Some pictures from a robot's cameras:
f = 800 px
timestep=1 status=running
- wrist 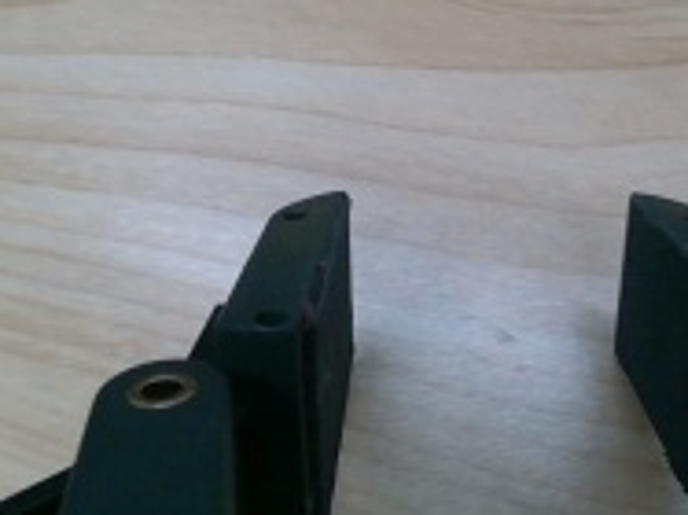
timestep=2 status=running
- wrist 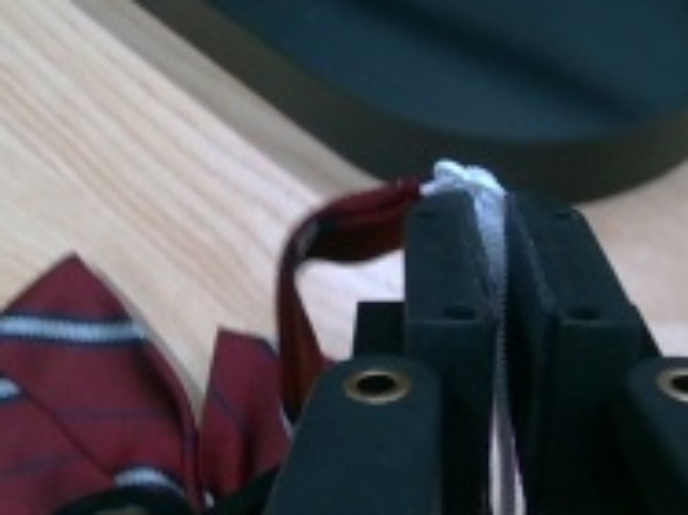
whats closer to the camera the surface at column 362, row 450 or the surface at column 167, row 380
The surface at column 362, row 450
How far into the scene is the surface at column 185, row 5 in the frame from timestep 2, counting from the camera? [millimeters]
245 millimeters
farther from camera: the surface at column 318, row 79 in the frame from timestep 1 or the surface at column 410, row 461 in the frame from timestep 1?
The surface at column 318, row 79 in the frame from timestep 1
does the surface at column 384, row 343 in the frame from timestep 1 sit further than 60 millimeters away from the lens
Yes
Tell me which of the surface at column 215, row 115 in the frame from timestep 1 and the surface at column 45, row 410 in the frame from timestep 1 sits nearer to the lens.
The surface at column 45, row 410 in the frame from timestep 1
